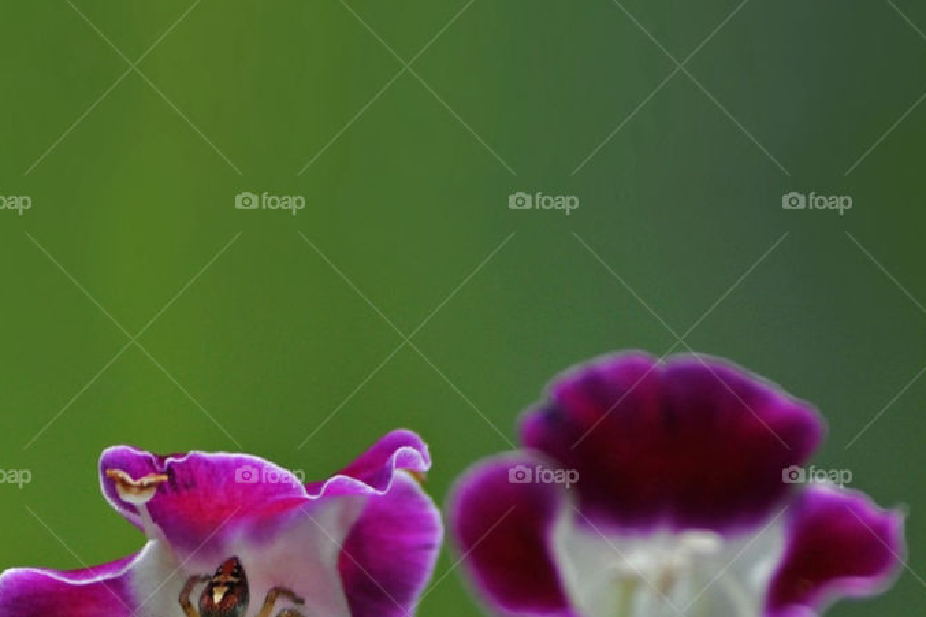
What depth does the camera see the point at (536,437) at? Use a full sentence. The point at (536,437) lies at roughly 12.7 centimeters from the camera.
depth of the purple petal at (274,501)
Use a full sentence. Seen from the camera, the purple petal at (274,501) lies at a depth of 14.4 centimeters.
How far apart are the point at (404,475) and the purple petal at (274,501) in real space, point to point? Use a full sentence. Going straight from the point at (404,475) to the purple petal at (274,501) covers 0.8 centimeters.
